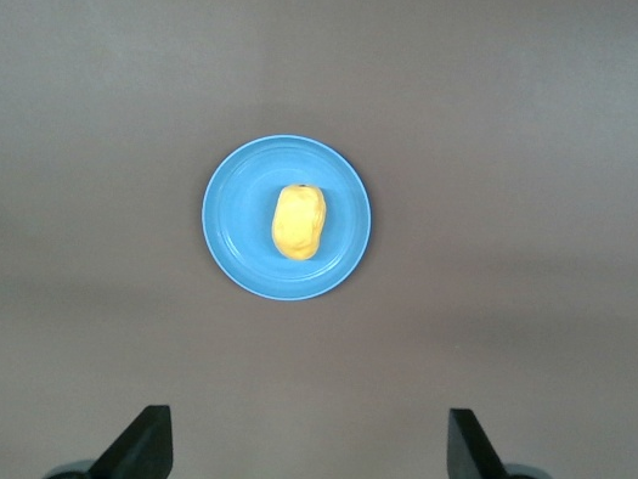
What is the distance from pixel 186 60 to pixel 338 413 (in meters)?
0.488

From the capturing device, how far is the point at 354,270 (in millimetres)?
593

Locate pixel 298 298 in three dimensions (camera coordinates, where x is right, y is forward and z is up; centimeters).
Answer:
(-2.5, 58.5, -7.3)

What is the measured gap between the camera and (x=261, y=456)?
66.2cm

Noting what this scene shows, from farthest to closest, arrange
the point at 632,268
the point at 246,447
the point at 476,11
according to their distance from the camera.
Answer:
1. the point at 246,447
2. the point at 632,268
3. the point at 476,11

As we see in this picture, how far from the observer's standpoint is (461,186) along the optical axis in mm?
564

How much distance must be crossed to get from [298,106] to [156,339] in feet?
1.158

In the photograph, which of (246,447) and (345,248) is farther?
(246,447)

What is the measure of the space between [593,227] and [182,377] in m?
0.568

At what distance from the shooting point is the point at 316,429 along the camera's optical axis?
648mm

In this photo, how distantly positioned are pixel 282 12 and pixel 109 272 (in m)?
0.381

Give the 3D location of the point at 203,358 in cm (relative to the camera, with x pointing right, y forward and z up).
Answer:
(-15.3, 63.2, -15.8)

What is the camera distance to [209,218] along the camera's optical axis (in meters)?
0.573

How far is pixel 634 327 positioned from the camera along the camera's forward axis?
0.592m

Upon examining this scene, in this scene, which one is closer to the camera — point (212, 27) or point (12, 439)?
point (212, 27)

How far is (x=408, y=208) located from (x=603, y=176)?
0.240 metres

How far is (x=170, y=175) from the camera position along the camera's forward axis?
1.900ft

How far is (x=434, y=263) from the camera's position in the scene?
58.6cm

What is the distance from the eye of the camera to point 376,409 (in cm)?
63.6

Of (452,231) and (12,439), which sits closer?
(452,231)

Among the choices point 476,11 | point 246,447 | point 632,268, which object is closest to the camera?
point 476,11

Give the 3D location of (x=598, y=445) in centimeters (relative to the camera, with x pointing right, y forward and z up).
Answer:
(39.5, 63.2, -29.1)

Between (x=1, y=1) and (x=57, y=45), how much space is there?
0.071 m
